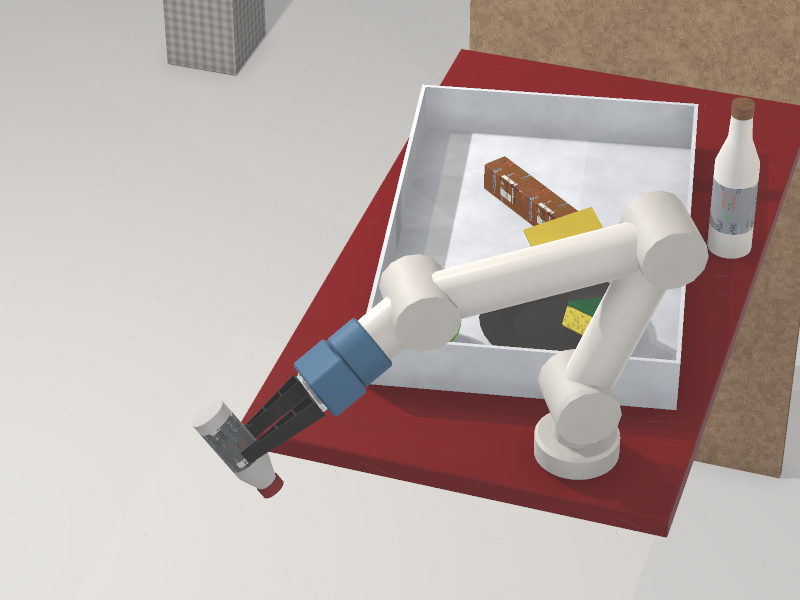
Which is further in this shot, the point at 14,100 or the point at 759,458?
the point at 14,100

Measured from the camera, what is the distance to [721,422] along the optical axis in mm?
4032

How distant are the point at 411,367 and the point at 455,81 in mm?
736

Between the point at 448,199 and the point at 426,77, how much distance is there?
181.5cm

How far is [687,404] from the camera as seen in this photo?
296.7 centimetres

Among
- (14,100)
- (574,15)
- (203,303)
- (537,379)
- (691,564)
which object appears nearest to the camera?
(537,379)

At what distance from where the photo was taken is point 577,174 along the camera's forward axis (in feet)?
11.063

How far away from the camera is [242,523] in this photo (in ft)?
13.053

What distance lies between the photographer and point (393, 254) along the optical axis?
10.484 ft

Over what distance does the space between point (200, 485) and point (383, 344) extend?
137.2cm

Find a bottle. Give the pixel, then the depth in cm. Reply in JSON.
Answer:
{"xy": [233, 445], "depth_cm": 274.2}

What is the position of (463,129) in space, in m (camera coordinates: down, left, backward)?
(-0.250, -0.093, -3.461)

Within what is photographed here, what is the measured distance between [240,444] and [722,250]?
0.813m

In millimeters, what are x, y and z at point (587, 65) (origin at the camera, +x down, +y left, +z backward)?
(-368, -294, -3697)

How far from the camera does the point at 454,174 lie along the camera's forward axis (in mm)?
3373

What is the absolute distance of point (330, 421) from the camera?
9.658 feet

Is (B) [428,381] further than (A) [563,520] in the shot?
No

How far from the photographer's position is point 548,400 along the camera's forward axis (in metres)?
2.827
